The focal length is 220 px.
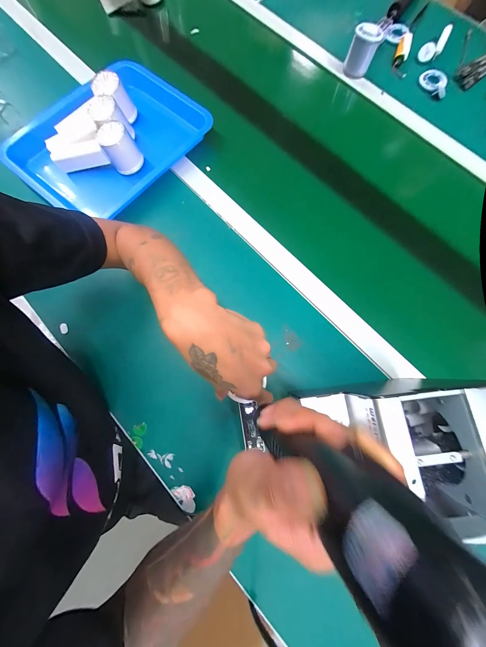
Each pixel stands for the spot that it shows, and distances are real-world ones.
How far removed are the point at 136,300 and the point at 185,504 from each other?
325 millimetres

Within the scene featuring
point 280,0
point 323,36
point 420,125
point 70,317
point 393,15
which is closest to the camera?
point 70,317

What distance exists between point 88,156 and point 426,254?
0.665m

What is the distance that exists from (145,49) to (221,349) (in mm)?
931

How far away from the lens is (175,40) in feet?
1.873

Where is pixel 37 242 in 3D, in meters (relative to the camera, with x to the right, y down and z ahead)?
(-0.197, -0.077, 0.212)

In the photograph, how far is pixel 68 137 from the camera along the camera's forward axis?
0.408 metres

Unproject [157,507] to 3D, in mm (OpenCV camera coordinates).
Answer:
(-160, 345, 413)

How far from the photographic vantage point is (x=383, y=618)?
6.1 centimetres

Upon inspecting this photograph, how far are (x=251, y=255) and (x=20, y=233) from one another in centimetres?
29.7

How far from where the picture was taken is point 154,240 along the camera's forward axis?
271 millimetres

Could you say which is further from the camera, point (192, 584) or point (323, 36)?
point (323, 36)

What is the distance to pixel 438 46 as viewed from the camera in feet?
1.712

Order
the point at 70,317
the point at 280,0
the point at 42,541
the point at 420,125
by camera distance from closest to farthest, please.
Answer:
the point at 42,541 < the point at 70,317 < the point at 420,125 < the point at 280,0

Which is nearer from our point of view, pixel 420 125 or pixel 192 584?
pixel 192 584

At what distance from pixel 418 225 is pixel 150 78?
627 millimetres

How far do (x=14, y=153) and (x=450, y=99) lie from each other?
937 millimetres

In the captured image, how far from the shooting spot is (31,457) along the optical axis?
0.667 feet

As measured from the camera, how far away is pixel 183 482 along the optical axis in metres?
0.312

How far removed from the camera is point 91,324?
0.377 meters

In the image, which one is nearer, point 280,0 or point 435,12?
point 435,12

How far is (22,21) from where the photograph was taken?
1.825 feet

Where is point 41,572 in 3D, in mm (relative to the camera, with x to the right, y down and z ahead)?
(-165, 205, 182)
